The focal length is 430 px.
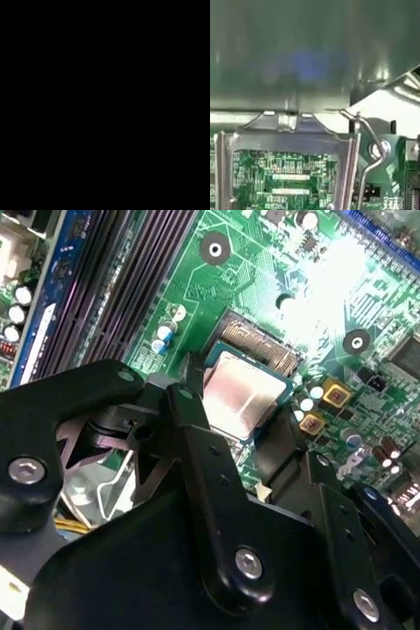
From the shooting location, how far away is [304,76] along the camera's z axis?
4.19 inches

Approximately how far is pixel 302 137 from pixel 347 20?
0.271 ft

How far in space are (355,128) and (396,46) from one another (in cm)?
10.4

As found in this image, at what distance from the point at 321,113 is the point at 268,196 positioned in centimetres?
4.0

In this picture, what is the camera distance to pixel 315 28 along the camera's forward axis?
0.223 feet

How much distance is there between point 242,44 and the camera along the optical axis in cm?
7.8

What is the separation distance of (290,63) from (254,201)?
0.090m

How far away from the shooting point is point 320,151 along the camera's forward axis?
14.5 cm

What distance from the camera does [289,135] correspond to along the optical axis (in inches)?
5.58

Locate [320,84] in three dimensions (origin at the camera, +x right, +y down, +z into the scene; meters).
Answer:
(0.001, -0.005, 0.116)

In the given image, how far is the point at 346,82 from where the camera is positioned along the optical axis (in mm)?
114

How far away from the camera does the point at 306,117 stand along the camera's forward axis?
0.178 m

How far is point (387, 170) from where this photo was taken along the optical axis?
174 mm

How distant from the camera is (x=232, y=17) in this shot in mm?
63

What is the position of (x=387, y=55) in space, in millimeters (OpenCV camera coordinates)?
(13, -9, 85)

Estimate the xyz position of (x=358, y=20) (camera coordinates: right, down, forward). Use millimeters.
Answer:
(6, -12, 65)

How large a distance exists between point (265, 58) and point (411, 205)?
106mm
